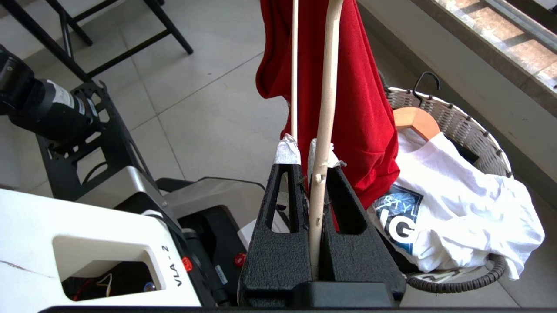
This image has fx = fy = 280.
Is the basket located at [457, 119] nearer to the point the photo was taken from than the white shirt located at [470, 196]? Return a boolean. false
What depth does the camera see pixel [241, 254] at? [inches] 22.8 inches
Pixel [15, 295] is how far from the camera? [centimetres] 18.4 centimetres
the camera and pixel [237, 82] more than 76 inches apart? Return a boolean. false
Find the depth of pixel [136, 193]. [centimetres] 42.8 centimetres
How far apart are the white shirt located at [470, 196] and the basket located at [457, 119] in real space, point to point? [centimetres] 16.2 centimetres
